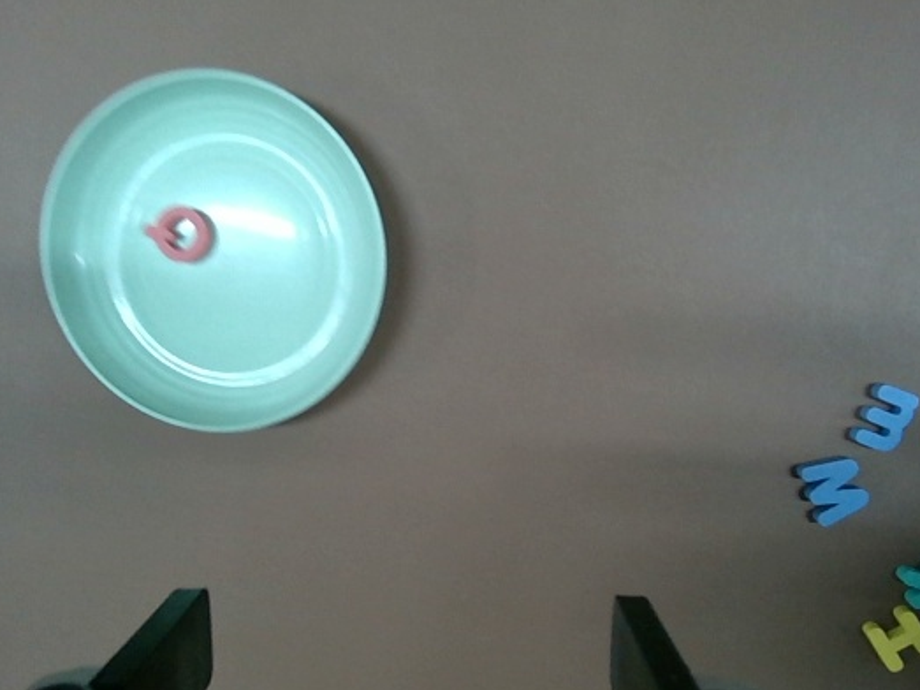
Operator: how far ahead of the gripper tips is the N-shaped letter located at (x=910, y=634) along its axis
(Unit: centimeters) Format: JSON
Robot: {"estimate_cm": 23.0}
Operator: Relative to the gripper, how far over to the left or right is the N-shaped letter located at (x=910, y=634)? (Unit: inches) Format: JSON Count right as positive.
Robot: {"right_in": 11.1}
